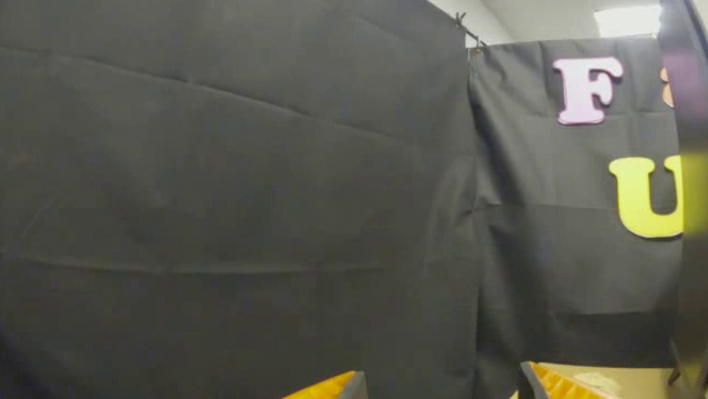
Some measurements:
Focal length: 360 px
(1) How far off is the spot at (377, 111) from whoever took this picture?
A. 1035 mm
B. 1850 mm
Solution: A
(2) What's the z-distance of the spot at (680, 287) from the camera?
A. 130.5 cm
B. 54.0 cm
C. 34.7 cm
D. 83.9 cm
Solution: B
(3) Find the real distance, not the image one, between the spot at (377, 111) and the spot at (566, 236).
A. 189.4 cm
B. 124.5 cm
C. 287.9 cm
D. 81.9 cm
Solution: D
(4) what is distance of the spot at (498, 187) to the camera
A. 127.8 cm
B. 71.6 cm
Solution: A
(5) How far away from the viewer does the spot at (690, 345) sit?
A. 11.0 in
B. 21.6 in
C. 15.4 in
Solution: C
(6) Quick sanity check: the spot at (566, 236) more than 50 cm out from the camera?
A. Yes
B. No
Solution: A
